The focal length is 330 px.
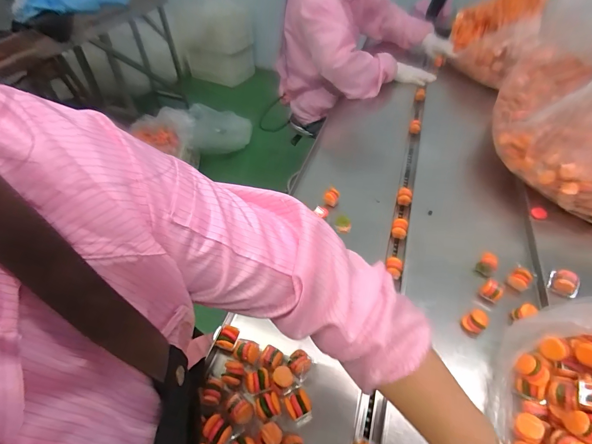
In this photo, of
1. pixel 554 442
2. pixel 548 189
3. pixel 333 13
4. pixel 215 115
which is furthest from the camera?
pixel 215 115

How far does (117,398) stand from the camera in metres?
0.237

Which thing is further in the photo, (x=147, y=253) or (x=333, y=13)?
(x=333, y=13)

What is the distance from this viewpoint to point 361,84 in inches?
39.15

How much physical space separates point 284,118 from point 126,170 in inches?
48.52

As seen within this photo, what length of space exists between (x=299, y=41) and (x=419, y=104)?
0.454 meters

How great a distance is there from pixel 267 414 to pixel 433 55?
1206mm

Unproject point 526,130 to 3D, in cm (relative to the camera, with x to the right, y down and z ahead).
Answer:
(48.9, -19.5, 69.4)

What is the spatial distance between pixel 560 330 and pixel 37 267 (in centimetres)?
55.7

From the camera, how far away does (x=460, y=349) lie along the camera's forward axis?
1.684 ft

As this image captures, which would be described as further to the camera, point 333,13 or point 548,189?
point 333,13

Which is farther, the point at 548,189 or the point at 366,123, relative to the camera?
the point at 366,123

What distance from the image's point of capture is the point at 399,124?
1.100m

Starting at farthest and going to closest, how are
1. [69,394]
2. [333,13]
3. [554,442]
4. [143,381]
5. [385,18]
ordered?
[385,18], [333,13], [554,442], [143,381], [69,394]

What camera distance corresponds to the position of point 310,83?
3.917ft

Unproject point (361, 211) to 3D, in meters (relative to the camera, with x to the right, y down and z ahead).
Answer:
(0.280, -0.047, 1.399)

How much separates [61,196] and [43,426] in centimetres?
13.9

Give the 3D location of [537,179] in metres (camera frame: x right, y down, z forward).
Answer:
(0.479, -0.084, 0.649)

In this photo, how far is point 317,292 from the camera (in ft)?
1.048

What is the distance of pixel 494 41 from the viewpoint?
937 millimetres

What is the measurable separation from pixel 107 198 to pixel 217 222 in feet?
0.268

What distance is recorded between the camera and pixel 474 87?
1066 millimetres

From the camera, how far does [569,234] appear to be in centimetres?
65.3
